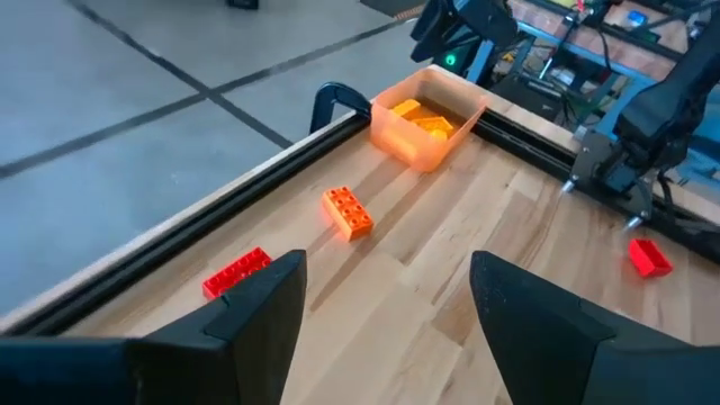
the orange block near x=343, y=207 width, estimated: 0.035 m
3D dist the orange block near x=343, y=207 to the red block near x=228, y=271: 0.145 m
greater camera distance (the orange block near x=343, y=207, the red block near x=228, y=271): the orange block
length (the orange block near x=343, y=207): 0.068 m
